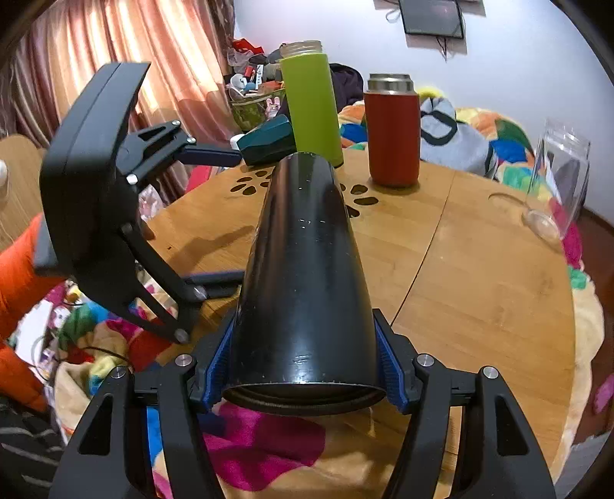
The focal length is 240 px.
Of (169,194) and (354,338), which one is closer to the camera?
(354,338)

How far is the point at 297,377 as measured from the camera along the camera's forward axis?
0.07 meters

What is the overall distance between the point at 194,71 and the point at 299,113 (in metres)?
1.84

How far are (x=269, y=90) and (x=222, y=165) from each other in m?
1.68

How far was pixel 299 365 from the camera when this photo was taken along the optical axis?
2.67 inches

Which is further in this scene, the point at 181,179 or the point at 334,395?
the point at 181,179

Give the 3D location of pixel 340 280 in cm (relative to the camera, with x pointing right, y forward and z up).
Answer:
(1.6, 9.5, -1.0)

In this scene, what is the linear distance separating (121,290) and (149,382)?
6.6 centimetres

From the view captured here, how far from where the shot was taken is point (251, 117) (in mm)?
1682

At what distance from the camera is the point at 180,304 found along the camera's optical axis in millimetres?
126

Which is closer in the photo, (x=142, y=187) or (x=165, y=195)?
(x=142, y=187)

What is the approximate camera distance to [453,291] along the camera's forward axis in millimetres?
139

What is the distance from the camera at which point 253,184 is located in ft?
1.04

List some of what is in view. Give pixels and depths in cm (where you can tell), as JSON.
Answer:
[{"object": "red cup", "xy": [391, 134], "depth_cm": 20.6}, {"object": "black cup", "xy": [307, 276], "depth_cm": 9.3}, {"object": "clear glass jar", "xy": [560, 184]}, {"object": "green cup", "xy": [313, 103], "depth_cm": 24.8}]

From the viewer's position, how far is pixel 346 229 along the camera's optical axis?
0.13 meters

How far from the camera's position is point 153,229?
0.28 metres

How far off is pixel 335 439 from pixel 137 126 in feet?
6.44

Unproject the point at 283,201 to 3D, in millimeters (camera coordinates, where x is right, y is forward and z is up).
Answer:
(-10, 134, 31)
